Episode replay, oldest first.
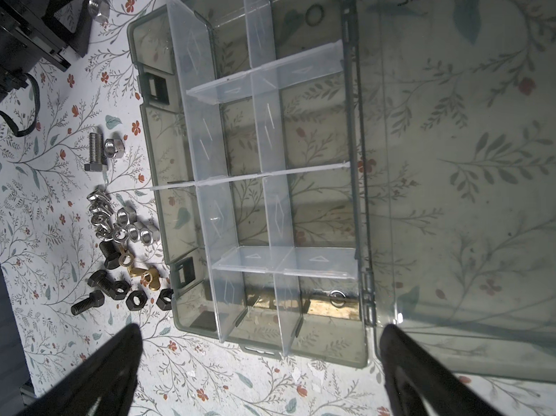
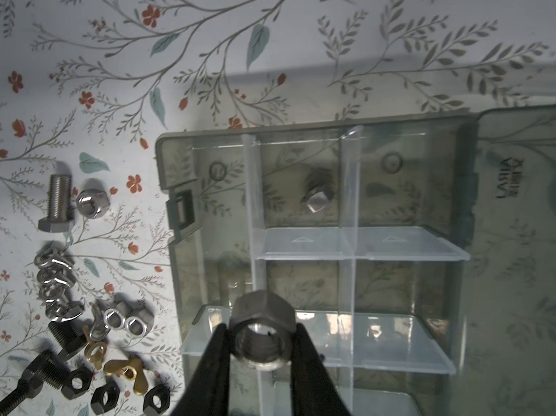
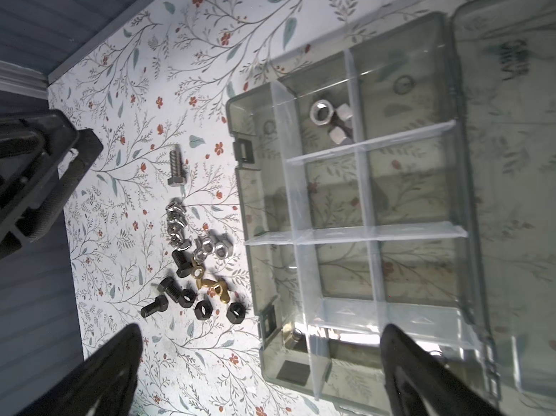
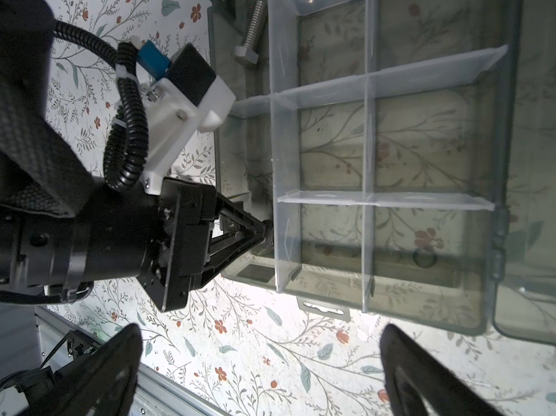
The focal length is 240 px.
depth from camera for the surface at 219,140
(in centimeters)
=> About 21 centimetres.
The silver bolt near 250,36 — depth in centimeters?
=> About 22 centimetres.
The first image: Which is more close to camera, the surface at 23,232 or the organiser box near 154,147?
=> The organiser box near 154,147.
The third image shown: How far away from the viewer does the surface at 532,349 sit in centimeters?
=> About 21 centimetres.
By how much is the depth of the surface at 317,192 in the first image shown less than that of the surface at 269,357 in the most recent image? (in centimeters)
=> 5 centimetres.
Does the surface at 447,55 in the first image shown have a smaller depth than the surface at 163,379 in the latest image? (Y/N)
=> Y.
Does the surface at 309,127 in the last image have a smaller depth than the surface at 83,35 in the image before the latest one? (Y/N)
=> Y.
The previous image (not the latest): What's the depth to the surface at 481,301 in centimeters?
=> About 19 centimetres.
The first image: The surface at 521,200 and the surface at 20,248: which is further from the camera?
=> The surface at 20,248.
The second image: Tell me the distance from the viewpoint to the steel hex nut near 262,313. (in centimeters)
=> About 9 centimetres.
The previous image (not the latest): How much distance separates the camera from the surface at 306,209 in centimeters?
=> About 27 centimetres.
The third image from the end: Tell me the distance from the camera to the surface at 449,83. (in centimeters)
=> About 18 centimetres.
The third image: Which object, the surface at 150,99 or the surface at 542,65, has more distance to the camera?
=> The surface at 150,99.
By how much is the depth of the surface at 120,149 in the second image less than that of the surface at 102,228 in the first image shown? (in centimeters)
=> 13 centimetres.
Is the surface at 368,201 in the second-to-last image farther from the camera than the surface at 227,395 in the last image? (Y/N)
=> N.
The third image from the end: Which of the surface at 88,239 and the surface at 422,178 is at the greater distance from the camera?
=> The surface at 88,239.
